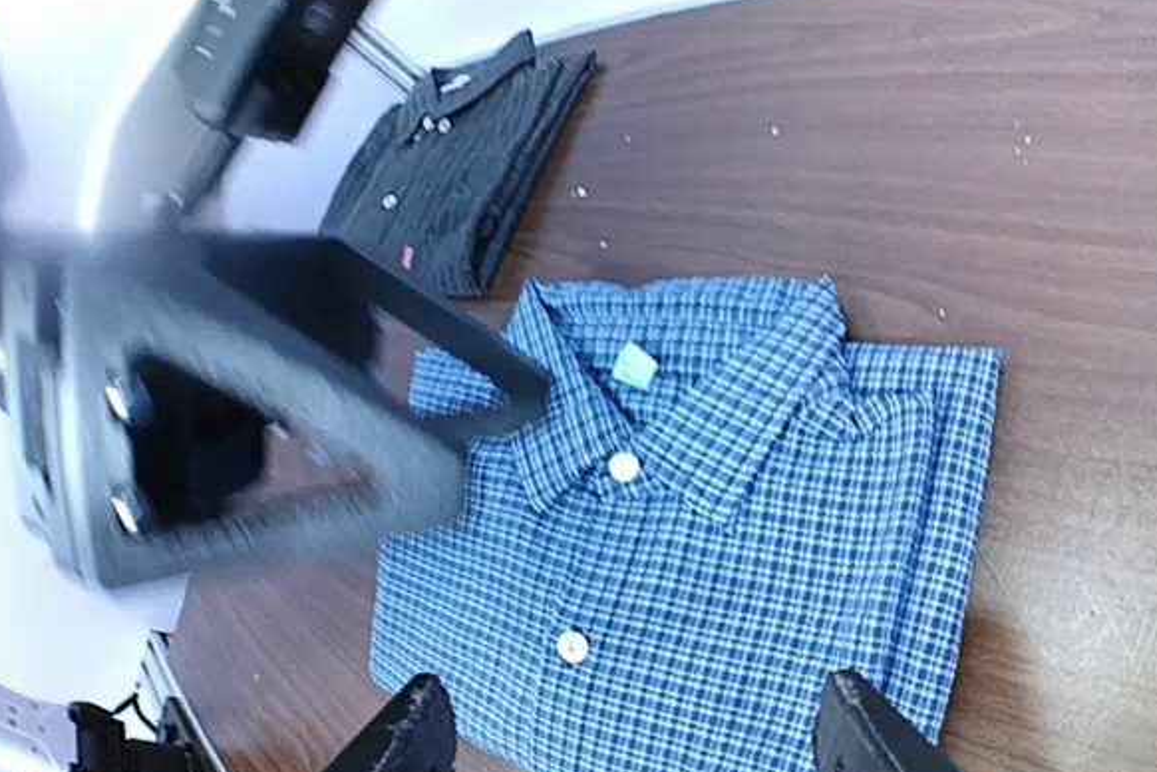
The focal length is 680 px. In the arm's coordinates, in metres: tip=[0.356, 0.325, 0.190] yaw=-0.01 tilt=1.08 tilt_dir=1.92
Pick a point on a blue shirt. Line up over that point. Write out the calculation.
Blue shirt: pixel (788, 536)
Going straight down, the gripper lands at: (897, 700)
Error right in the image ≈ -0.027 m
Error up in the image ≈ 0.066 m
Image right, in the arm's axes = (cos(yaw), sin(yaw)) = (cos(-0.01), sin(-0.01)) = (1.000, -0.010)
Image up, in the arm's axes = (-sin(yaw), cos(yaw)) = (0.010, 1.000)
Move = error right * image right + error up * image up = -0.027 * (1.000, -0.010) + 0.066 * (0.010, 1.000) = (-0.026, 0.066) m
Goal = tip + move = (0.356, 0.325) + (-0.026, 0.066) = (0.330, 0.391) m
Length of the move = sqrt((-0.026)^2 + 0.066^2) = 0.071 m
Lined up to begin with (within 0.02 m)? 0.071 >= 0.02, so no
